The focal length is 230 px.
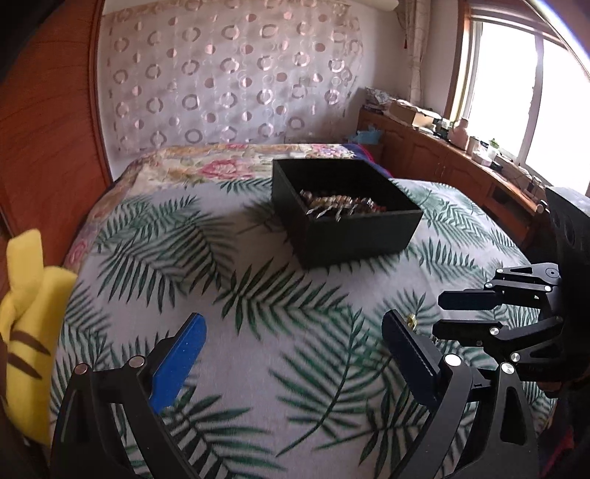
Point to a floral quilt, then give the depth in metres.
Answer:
[221, 162], 1.074 metres

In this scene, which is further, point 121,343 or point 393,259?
point 393,259

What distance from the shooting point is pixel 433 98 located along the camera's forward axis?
1414 millimetres

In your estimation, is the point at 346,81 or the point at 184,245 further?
the point at 346,81

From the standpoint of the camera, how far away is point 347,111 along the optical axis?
186.5 cm

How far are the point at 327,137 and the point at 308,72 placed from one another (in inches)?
27.14

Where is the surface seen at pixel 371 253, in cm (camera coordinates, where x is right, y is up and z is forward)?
(7.7, -0.3, 22.0)

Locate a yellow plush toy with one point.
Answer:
[25,313]

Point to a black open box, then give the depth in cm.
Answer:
(346, 206), 21.9 cm

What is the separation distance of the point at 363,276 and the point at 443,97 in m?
2.14

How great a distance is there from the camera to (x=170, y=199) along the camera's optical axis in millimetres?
277

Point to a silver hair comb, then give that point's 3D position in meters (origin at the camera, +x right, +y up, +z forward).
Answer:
(324, 208), at (0.029, 0.041, 0.218)

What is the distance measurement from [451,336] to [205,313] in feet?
0.62

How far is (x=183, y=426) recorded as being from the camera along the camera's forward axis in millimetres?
98

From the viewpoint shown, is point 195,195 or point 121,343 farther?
point 195,195

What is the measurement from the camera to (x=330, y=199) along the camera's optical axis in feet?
0.74

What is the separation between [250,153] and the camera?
3.902 ft

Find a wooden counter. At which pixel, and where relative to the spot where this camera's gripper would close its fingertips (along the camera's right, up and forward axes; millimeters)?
(461, 162), offset (1048, 593, 933)

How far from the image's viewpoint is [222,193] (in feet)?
0.96

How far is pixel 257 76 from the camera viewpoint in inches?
57.85

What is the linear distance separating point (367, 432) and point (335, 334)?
3.13 inches

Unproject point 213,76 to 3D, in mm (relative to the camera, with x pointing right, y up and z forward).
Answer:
(-665, 1425, 1356)
